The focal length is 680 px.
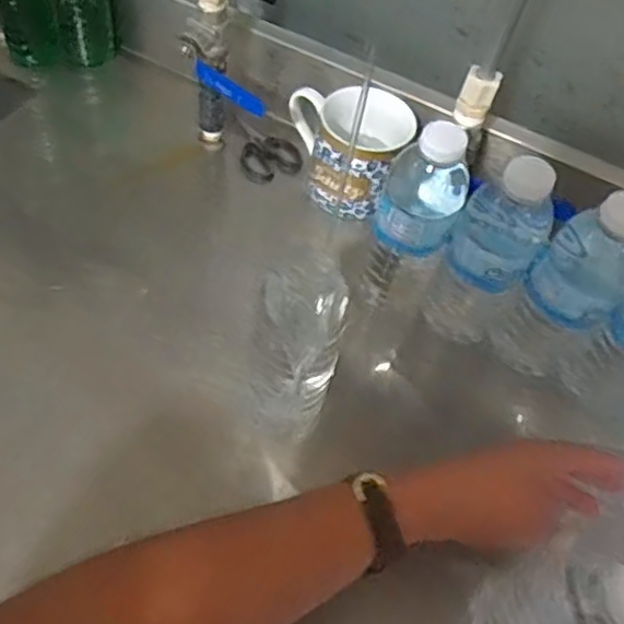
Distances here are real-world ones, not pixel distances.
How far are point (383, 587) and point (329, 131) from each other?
407 mm

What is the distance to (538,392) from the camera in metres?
0.61

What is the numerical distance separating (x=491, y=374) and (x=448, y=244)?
13.6cm

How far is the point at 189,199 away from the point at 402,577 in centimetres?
41.9

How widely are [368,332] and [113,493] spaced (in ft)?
0.81

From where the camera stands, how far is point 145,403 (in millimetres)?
565

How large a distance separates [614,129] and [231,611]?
20.89 inches

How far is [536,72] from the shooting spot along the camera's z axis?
2.074 feet

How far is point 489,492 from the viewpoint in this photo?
0.43 metres

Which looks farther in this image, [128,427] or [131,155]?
[131,155]

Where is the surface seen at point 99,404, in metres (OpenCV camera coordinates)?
(-0.177, 0.076, 0.568)

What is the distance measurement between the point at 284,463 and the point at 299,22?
47.5 centimetres

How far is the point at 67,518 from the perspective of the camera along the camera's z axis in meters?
0.53

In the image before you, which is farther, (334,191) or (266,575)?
(334,191)

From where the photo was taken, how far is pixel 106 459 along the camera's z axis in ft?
1.79

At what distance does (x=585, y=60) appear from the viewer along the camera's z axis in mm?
621

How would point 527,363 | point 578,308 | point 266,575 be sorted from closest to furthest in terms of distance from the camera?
point 266,575
point 578,308
point 527,363

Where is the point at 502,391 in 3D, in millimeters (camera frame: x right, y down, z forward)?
(161, 66, 619)

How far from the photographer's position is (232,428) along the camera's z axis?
561 mm

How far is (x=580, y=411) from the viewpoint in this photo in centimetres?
60.5

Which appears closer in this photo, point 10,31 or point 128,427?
point 128,427

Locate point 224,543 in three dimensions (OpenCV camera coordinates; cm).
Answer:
(-4.6, 11.8, 36.7)

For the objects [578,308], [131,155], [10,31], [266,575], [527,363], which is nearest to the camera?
[266,575]
